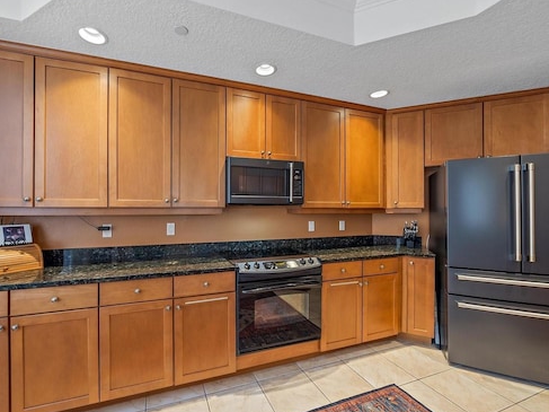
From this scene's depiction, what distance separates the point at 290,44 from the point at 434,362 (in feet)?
9.38

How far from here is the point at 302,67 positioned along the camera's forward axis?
7.50 ft

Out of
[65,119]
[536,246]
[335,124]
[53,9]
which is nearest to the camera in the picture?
[53,9]

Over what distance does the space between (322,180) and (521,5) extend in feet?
5.67

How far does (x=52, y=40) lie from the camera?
1791 mm

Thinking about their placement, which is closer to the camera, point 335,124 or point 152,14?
point 152,14

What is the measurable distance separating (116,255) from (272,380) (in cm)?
163

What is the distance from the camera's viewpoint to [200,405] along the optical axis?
199 cm

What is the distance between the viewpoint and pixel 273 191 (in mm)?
2630

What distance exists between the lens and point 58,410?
169cm

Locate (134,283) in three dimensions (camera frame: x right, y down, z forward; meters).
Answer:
(-0.94, 0.52, 1.89)

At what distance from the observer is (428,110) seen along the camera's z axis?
320 cm

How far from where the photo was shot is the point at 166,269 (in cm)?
205

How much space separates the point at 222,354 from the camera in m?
2.18

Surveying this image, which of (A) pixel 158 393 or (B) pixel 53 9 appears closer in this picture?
(B) pixel 53 9

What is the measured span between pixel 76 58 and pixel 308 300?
2.56 metres

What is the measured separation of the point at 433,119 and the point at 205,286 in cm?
281

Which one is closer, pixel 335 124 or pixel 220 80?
pixel 220 80

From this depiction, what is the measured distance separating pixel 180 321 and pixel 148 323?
220mm

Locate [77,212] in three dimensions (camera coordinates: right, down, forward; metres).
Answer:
(-1.45, 0.05, 2.03)

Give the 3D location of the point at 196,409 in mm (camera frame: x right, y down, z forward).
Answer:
(-539, 1389, 1950)

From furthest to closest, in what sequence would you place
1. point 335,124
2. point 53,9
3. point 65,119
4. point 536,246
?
point 335,124 → point 536,246 → point 65,119 → point 53,9

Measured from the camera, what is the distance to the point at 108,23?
1.65 m
